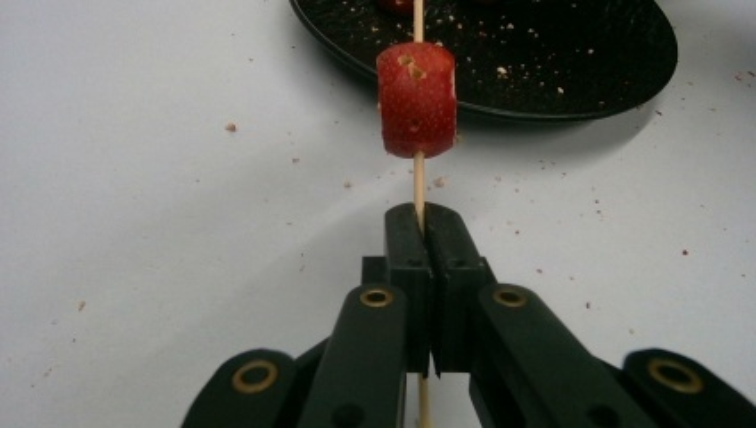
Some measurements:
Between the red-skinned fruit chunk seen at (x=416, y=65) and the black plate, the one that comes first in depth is the red-skinned fruit chunk.
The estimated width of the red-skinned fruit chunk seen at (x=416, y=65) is 0.018 meters.
